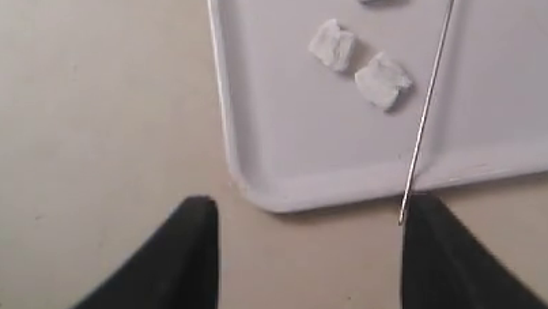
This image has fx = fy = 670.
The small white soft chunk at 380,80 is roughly 2.6 centimeters across.
